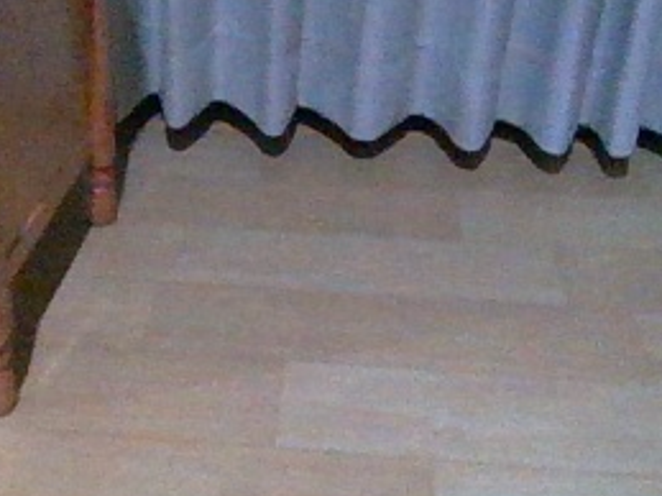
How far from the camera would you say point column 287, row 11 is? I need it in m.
1.238 meters
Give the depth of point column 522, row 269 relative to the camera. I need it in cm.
116.2 centimeters
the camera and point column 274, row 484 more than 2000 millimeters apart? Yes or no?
no
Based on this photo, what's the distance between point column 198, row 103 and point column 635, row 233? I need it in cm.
56.3 centimeters
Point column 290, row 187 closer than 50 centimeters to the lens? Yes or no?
no
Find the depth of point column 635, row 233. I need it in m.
1.241 meters
